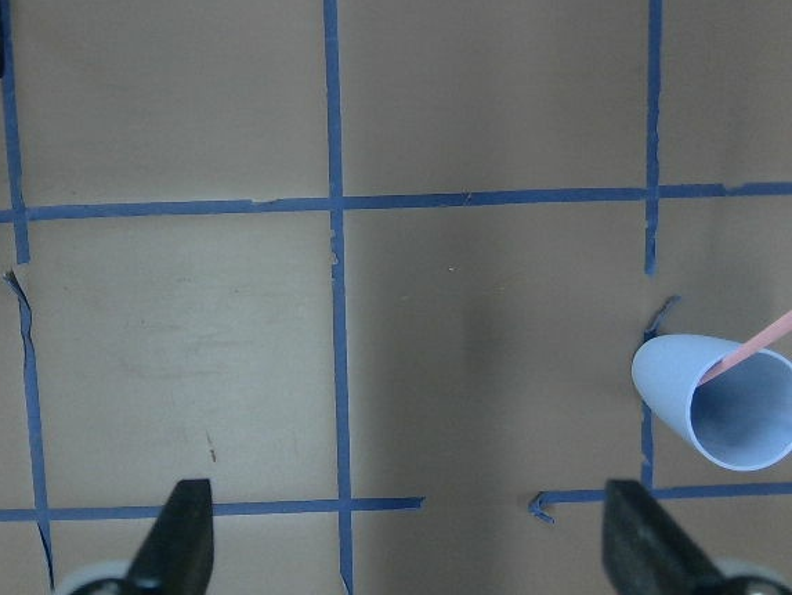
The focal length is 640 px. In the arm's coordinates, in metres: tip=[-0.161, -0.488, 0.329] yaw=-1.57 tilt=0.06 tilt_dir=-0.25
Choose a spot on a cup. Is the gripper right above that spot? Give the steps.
Cup: pixel (734, 418)
Where the gripper would land: (366, 318)
Gap right in the image ≈ 0.255 m
Gap up in the image ≈ -0.069 m
Image right, in the arm's axes = (cos(yaw), sin(yaw)) = (cos(-1.57), sin(-1.57)) = (0.001, -1.000)
Image up, in the arm's axes = (-sin(yaw), cos(yaw)) = (1.000, 0.001)
Move = gap right * image right + gap up * image up = 0.255 * (0.001, -1.000) + (-0.069) * (1.000, 0.001) = (-0.069, -0.255) m
Target = tip + move = (-0.161, -0.488) + (-0.069, -0.255) = (-0.230, -0.743) m
Distance to move = sqrt((-0.069)^2 + (-0.255)^2) = 0.264 m
Lined up (within 0.02 m)? 0.264 >= 0.02, so no
